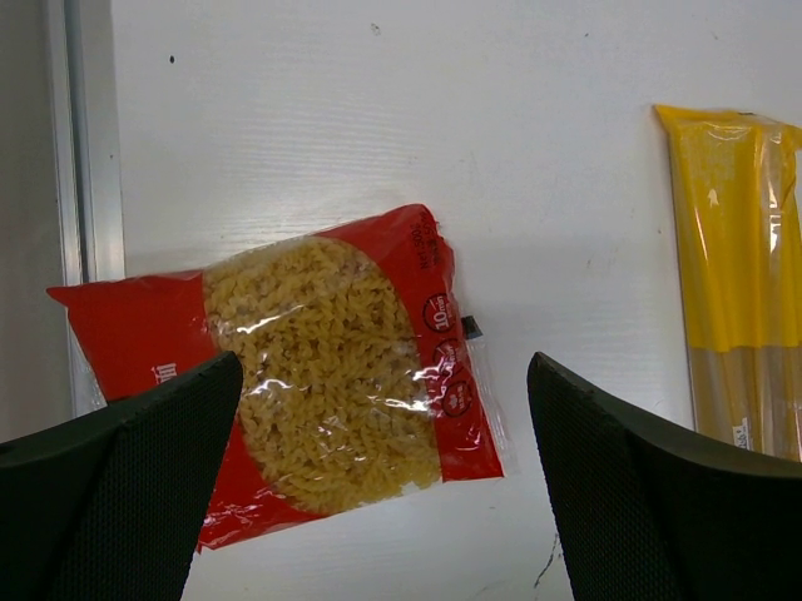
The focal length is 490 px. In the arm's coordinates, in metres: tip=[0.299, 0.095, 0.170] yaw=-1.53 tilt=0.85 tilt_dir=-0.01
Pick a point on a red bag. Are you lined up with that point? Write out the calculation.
Red bag: pixel (360, 412)
Spot straight below the gripper: (378, 327)
Gap right in the picture ~ -0.010 m
Gap up in the picture ~ -0.048 m
Picture right, in the arm's axes = (cos(yaw), sin(yaw)) = (cos(-1.53), sin(-1.53)) = (0.041, -0.999)
Picture up, in the arm's axes = (-sin(yaw), cos(yaw)) = (0.999, 0.041)
Move = gap right * picture right + gap up * picture up = -0.010 * (0.041, -0.999) + (-0.048) * (0.999, 0.041) = (-0.048, 0.008) m
New position = tip + move = (0.299, 0.095) + (-0.048, 0.008) = (0.251, 0.103) m
Distance to move = sqrt((-0.048)**2 + 0.008**2) = 0.049 m
Lined up (within 0.02 m)? 0.049 >= 0.02, so no
